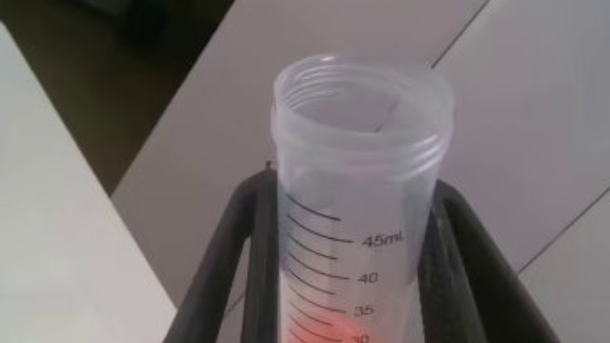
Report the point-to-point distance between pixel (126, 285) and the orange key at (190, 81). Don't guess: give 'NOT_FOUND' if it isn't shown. NOT_FOUND
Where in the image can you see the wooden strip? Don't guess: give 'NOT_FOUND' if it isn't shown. NOT_FOUND
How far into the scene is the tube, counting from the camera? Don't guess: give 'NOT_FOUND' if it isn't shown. 11.3 cm from the camera.
